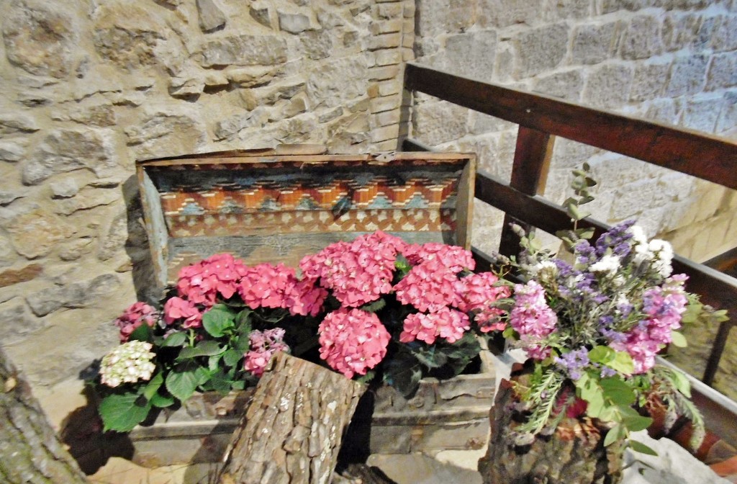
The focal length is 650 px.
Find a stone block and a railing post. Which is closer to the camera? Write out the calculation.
Stone block: at (69, 154), depth ≈ 153.1 cm
Railing post: at (527, 177), depth ≈ 181.0 cm
Comparison: 153.1 < 181.0
Closer to the camera: stone block
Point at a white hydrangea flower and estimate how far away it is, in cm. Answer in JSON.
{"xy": [127, 364], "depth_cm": 144.0}
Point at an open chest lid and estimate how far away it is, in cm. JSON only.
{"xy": [299, 203], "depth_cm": 174.1}
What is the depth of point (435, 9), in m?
2.034
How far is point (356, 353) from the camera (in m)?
1.428
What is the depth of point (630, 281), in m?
1.253
